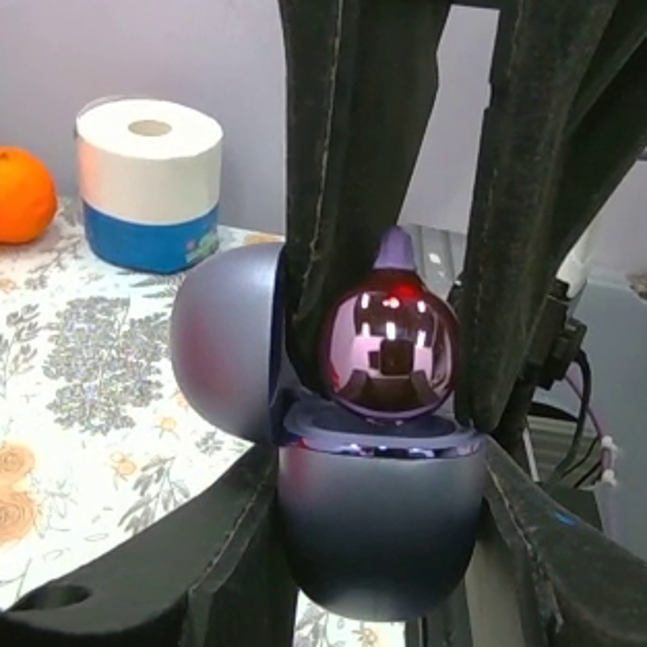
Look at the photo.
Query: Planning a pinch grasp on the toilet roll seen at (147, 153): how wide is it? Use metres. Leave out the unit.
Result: 0.107
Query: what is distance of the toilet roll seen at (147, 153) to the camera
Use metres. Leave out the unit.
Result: 0.613
